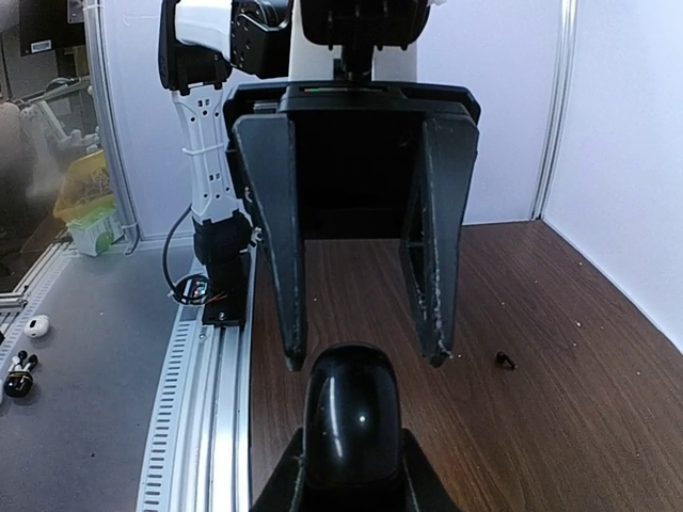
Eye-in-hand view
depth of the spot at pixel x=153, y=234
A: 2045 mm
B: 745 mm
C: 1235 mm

B

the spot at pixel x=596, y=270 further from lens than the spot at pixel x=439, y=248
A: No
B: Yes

B

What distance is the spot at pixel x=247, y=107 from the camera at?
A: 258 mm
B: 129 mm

B

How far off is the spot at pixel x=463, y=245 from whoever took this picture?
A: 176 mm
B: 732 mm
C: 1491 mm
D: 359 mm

B

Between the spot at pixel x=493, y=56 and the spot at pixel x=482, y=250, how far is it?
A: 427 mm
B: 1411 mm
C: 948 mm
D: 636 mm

A

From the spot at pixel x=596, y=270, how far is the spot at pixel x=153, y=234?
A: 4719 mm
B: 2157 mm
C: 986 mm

C

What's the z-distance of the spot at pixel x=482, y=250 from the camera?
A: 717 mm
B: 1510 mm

A

